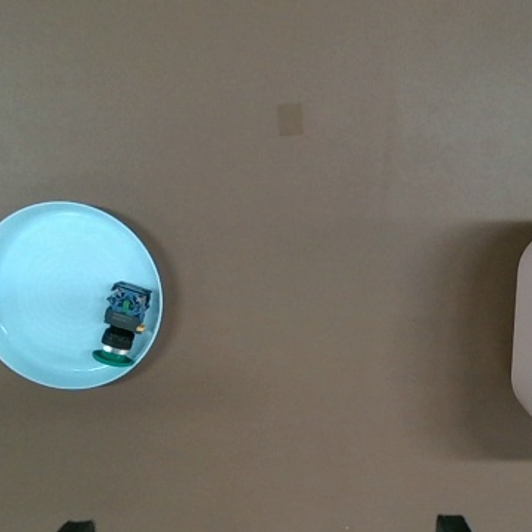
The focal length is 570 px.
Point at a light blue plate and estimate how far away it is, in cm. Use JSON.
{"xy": [46, 268], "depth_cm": 56.3}
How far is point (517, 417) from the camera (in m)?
0.613
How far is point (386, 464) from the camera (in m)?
0.618
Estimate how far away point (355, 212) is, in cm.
56.9
